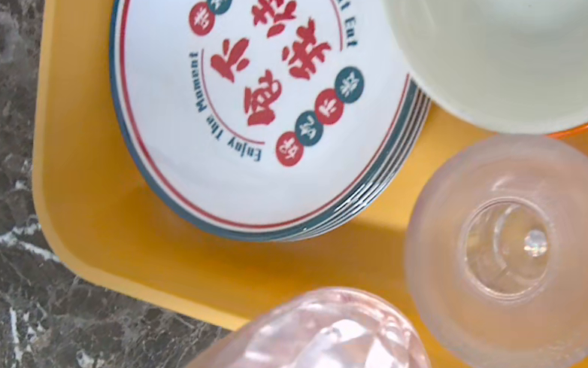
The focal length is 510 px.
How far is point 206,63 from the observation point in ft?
1.116

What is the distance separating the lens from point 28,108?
1.541 ft

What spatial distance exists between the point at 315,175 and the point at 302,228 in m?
0.029

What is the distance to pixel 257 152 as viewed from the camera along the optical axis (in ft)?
1.039

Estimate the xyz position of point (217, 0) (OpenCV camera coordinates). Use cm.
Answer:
(-3.8, -9.9, 33.6)

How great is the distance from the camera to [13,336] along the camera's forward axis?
1.569ft

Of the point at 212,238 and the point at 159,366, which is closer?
the point at 212,238

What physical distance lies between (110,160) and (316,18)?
15.7 cm

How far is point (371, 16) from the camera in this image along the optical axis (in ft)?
0.907

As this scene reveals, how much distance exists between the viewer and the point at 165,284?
30.2cm

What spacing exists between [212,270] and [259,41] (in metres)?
0.128

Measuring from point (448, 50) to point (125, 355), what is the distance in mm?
323

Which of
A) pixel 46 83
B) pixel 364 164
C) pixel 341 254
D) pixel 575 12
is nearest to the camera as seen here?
pixel 575 12

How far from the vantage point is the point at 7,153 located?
1.578ft

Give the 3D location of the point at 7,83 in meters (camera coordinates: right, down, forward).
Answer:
(-0.201, -0.068, 0.482)

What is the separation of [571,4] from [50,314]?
422mm

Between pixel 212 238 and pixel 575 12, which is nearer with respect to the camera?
pixel 575 12

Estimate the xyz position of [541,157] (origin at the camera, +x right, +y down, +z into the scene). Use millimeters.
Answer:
(76, -8, 144)

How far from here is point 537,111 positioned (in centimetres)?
17.1

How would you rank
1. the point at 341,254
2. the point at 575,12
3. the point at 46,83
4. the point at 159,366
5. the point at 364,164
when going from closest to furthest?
the point at 575,12
the point at 364,164
the point at 341,254
the point at 46,83
the point at 159,366

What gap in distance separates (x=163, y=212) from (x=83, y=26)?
4.27 inches

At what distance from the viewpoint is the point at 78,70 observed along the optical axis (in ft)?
1.148
